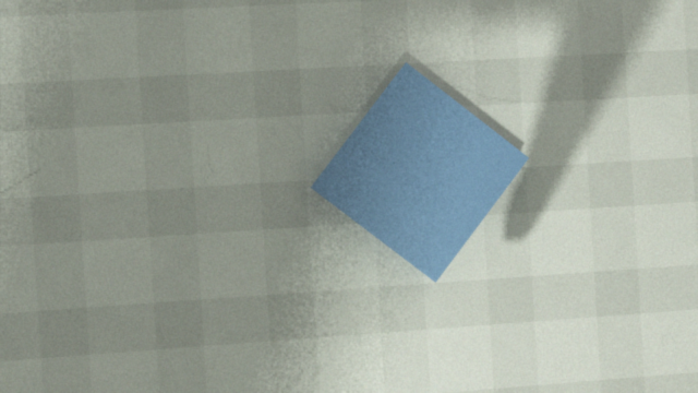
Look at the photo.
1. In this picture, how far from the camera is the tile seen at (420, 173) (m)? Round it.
0.15
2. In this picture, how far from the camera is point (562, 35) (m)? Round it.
0.16
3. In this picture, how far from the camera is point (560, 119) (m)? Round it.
0.16
